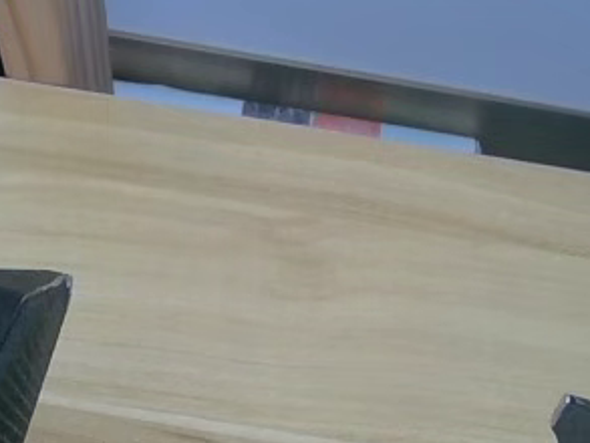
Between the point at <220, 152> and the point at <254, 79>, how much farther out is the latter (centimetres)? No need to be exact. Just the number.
77

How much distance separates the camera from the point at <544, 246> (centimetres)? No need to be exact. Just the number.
22

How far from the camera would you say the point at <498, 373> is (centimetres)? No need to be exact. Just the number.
19

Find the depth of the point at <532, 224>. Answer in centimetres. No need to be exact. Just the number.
22

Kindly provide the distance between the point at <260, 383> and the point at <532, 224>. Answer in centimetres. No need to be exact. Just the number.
9

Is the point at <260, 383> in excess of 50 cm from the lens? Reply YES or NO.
NO

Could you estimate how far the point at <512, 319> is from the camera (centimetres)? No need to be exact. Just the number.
20

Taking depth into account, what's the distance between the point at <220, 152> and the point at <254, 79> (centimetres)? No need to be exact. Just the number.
79

